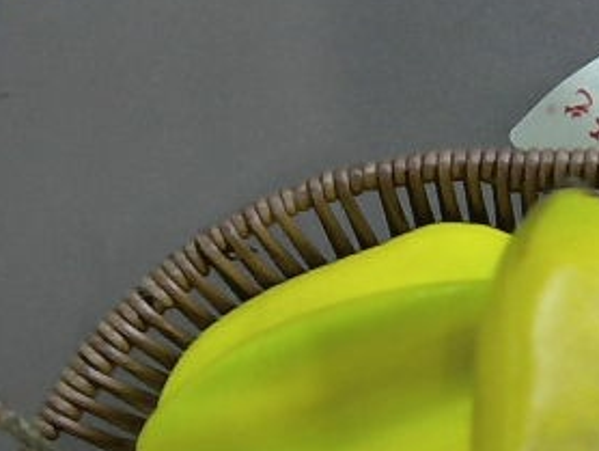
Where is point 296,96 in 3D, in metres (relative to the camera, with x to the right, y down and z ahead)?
(-0.001, -0.035, 0.283)

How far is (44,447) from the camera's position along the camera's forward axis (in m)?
0.224

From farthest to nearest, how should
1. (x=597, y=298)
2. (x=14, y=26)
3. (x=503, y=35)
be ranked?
(x=14, y=26) → (x=503, y=35) → (x=597, y=298)

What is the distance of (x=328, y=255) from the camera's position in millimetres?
240

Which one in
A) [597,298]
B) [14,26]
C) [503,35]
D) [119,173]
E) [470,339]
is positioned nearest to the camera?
[597,298]

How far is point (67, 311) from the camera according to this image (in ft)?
0.943

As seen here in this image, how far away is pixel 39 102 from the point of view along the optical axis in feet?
1.000

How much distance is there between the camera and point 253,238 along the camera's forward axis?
23.7 cm

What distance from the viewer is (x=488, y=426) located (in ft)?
0.448

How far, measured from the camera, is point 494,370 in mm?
139

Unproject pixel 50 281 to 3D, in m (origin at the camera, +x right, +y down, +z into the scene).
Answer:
(-0.070, 0.016, 0.291)

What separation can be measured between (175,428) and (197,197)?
0.100 metres

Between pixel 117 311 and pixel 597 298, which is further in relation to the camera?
pixel 117 311

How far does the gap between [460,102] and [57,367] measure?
13.3 cm

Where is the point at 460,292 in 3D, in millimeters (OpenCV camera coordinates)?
(30, 13, 187)

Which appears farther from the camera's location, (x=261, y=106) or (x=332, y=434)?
(x=261, y=106)

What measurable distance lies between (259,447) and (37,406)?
0.114 metres

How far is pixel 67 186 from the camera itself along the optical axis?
296 millimetres

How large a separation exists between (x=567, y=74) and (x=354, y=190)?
7.7 centimetres

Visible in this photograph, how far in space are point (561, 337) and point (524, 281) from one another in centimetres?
1.1

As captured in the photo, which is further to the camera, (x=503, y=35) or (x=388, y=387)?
(x=503, y=35)

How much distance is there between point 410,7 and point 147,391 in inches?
4.95

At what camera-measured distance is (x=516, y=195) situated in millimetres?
219
